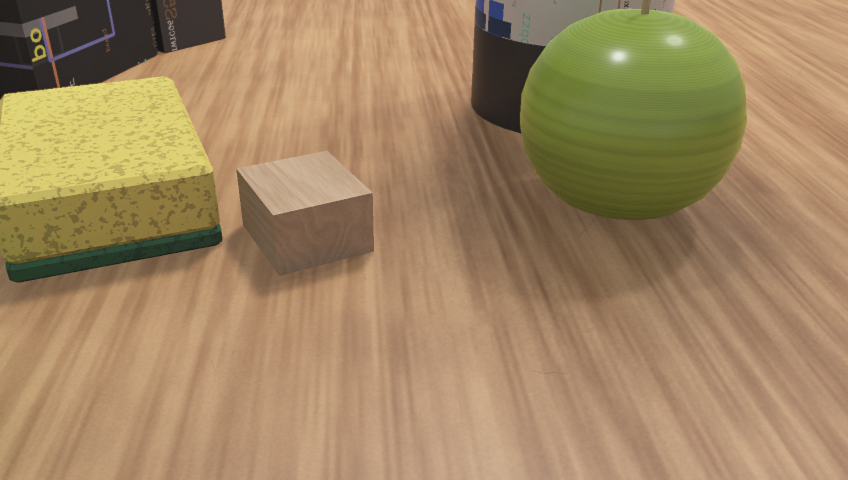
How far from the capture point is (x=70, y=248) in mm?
235

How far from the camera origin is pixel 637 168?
0.237 m

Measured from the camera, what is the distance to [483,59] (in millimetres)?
346

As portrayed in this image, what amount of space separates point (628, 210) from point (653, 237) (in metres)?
0.019

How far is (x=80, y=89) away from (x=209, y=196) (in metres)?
0.098

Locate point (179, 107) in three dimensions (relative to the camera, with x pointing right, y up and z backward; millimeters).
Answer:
(-90, 49, -286)

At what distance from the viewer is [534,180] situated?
30.1 cm

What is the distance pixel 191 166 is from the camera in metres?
0.242

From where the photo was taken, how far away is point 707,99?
23.3 centimetres

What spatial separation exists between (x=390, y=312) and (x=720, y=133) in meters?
0.114

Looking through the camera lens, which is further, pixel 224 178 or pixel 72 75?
pixel 72 75

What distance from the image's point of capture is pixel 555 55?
0.250 m

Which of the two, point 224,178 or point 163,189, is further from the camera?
point 224,178

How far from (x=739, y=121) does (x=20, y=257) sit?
223 millimetres

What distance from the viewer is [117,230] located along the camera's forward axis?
23.9cm

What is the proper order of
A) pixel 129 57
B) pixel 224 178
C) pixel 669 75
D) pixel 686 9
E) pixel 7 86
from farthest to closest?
1. pixel 686 9
2. pixel 129 57
3. pixel 7 86
4. pixel 224 178
5. pixel 669 75

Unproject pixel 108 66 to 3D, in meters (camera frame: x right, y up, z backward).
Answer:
(-0.162, 0.089, -0.398)
